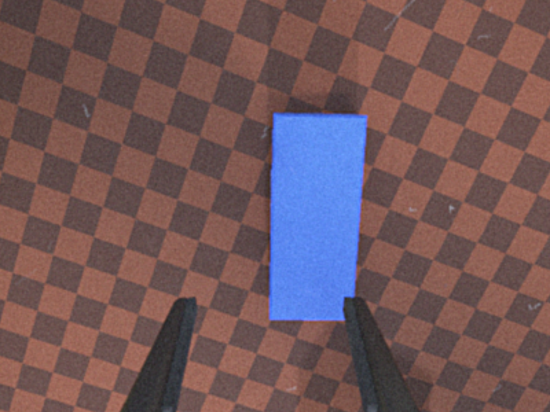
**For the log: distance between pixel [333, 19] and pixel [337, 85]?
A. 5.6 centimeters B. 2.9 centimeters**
B

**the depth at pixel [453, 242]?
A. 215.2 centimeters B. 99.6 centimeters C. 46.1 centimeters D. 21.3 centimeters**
D

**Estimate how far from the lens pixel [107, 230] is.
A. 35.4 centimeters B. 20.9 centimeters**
B

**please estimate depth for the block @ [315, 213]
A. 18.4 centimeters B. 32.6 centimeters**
A

